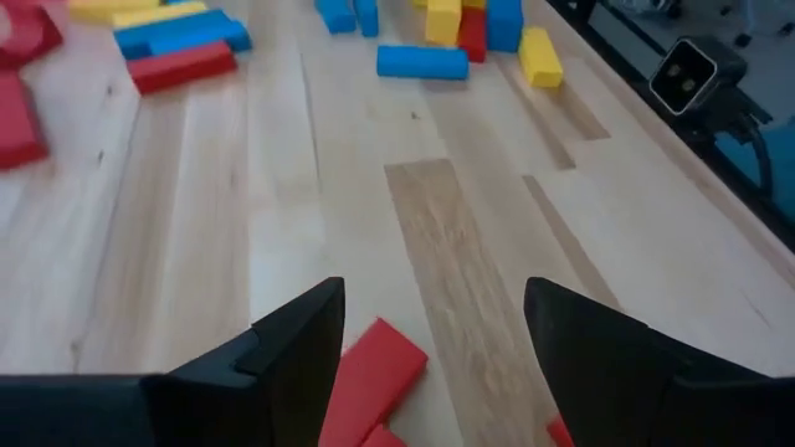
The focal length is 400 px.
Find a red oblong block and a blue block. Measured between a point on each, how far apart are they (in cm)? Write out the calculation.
Red oblong block: pixel (467, 44), depth ≈ 34.7 cm
Blue block: pixel (429, 62), depth ≈ 32.8 cm
Difference across the image ≈ 4.2 cm
Depth difference = 34.7 - 32.8 = 1.9 cm
Straight-line distance = √(difference across the image² + depth difference²) = √(4.2² + 1.9²) = 4.6 cm
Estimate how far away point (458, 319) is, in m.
0.205
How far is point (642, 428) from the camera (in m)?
0.064
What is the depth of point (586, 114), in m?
0.318
